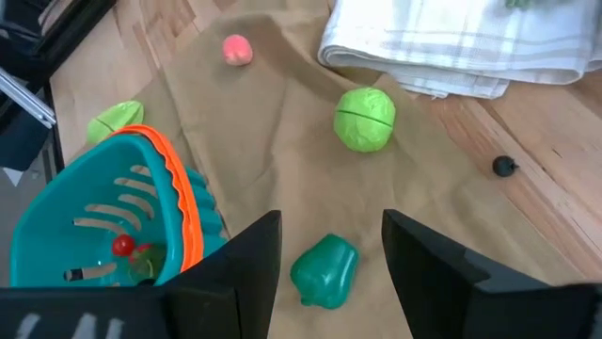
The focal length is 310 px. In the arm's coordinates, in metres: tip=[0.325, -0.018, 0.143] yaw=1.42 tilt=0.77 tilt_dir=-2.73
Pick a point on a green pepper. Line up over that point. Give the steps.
Green pepper: at (322, 271)
Where the gripper would land: (408, 240)
Offset right in the image: about -0.056 m
Offset up in the image: about -0.023 m
Image right, in the arm's axes = (cos(yaw), sin(yaw)) = (cos(1.42), sin(1.42)) = (0.150, 0.989)
Image up, in the arm's axes = (-sin(yaw), cos(yaw)) = (-0.989, 0.150)
Move = offset right * image right + offset up * image up = -0.056 * (0.150, 0.989) + (-0.023) * (-0.989, 0.150) = (0.014, -0.059) m
Goal = tip + move = (0.325, -0.018) + (0.014, -0.059) = (0.339, -0.077) m
Distance to move = sqrt(0.014^2 + (-0.059)^2) = 0.061 m
Already lined up (within 0.02 m)? 0.061 >= 0.02, so no
